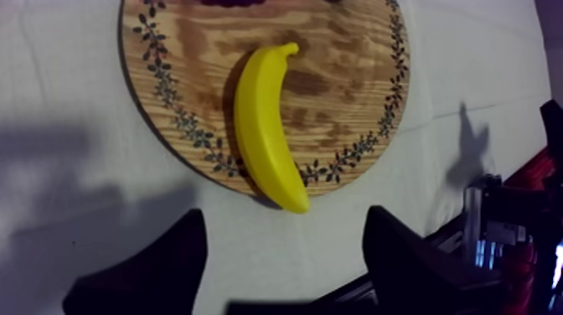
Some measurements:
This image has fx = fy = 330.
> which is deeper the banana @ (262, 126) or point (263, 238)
Looks like point (263, 238).
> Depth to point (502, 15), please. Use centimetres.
Roughly 58.2 centimetres from the viewpoint.
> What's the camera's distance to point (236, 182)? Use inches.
10.7 inches, roughly.
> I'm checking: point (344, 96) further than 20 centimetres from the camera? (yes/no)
Yes
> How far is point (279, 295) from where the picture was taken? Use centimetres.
About 30.5 centimetres.
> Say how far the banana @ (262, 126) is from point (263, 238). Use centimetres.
Somewhere around 11.2 centimetres.
